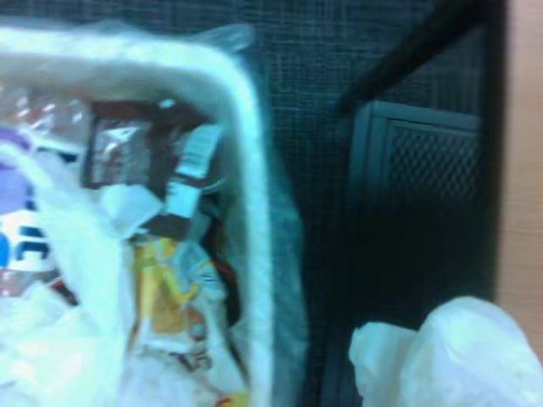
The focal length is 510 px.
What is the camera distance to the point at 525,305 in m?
0.248

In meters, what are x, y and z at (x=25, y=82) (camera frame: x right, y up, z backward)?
(-0.169, 0.082, -0.341)

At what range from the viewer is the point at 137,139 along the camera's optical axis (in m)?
0.362

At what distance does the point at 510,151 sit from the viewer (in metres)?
0.243

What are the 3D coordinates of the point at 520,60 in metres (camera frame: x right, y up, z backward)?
(0.113, 0.068, -0.240)

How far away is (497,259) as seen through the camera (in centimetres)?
24.7

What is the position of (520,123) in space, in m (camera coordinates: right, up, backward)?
(0.114, 0.039, -0.241)

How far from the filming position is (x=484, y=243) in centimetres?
25.7

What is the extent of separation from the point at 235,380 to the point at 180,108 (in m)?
0.192

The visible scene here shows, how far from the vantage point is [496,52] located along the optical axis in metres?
0.247

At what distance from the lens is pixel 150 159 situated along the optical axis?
362 millimetres

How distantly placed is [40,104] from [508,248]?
0.308 metres

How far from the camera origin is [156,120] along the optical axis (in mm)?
362

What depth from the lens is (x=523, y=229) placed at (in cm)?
24.5
